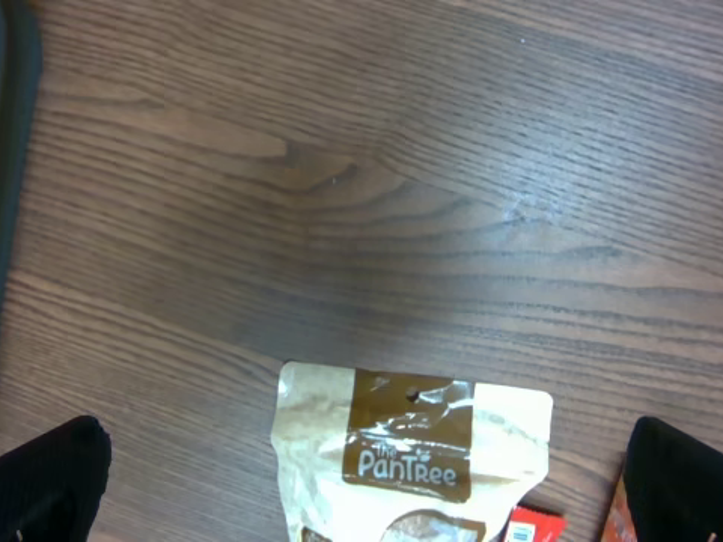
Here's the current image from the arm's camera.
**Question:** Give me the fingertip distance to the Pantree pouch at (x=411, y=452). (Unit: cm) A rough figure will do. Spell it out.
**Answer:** nineteen centimetres

